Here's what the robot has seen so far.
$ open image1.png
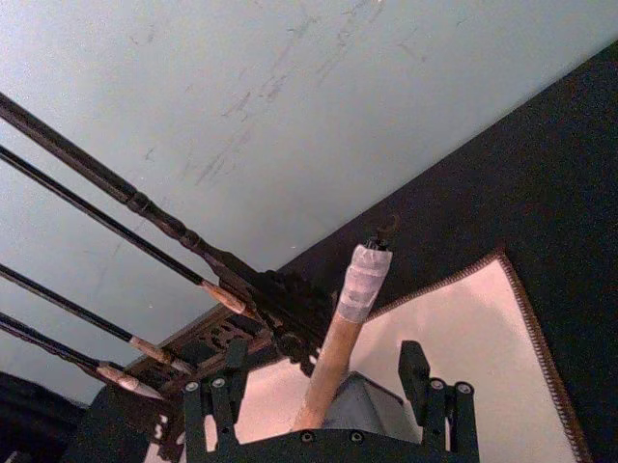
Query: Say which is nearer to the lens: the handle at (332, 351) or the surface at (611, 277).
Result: The handle at (332, 351).
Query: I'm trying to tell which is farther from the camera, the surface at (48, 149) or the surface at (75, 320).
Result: The surface at (75, 320).
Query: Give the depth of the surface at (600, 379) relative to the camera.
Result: 0.180 metres.
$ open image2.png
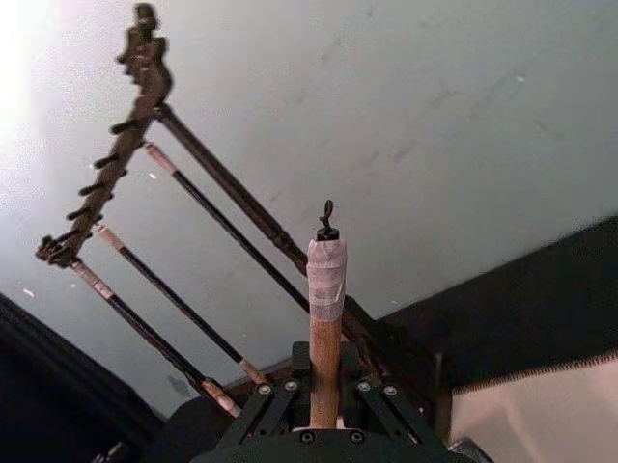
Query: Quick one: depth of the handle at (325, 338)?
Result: 0.142 metres.
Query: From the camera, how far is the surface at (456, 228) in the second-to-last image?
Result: 0.312 metres.
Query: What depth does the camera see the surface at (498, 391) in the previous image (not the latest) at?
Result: 0.211 metres.
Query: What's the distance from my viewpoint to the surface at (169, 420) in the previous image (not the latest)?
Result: 0.434 metres.
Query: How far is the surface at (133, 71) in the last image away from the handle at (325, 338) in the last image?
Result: 0.213 metres.
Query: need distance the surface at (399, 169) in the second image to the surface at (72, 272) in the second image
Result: 0.707 metres.
